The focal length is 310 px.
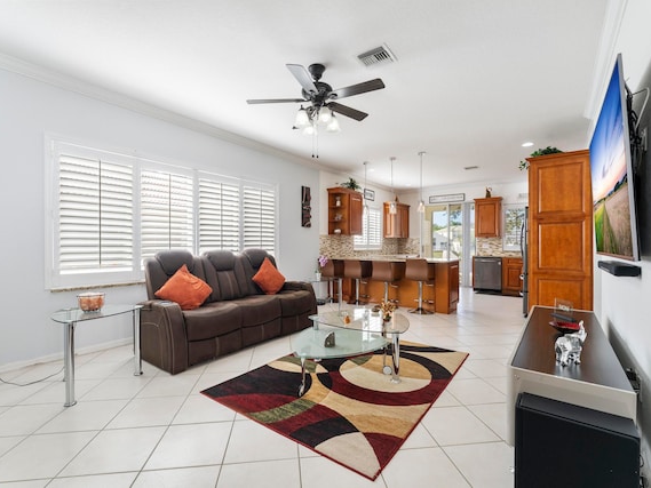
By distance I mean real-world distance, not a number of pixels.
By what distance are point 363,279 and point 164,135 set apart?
4.27 m

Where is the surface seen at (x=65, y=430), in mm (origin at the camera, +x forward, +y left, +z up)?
(1992, 1704, -1221)

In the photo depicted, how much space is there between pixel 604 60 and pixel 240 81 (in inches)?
129

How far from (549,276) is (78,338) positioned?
548 centimetres

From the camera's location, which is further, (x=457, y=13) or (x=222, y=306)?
(x=222, y=306)

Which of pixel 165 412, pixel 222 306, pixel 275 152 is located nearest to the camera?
pixel 165 412

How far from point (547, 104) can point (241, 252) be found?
4.44 m

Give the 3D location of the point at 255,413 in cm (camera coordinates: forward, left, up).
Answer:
(221, 50, -121)

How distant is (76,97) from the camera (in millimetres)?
3193

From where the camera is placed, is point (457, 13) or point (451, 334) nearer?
point (457, 13)

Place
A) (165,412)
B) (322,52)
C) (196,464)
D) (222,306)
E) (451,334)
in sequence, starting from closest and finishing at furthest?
(196,464), (165,412), (322,52), (222,306), (451,334)

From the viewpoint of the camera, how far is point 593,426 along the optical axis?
115cm

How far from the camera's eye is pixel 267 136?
15.7 feet

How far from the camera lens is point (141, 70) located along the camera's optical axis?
296 centimetres

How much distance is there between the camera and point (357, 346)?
2655mm

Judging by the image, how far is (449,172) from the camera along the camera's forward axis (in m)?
7.18

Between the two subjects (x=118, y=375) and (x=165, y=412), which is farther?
(x=118, y=375)

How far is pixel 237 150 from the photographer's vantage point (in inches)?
192

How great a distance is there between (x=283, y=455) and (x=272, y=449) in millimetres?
87

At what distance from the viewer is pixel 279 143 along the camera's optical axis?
513 centimetres

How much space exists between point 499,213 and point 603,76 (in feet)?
18.0

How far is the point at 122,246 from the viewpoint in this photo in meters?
3.57

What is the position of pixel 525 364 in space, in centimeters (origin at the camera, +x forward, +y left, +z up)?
(156, -99, -60)
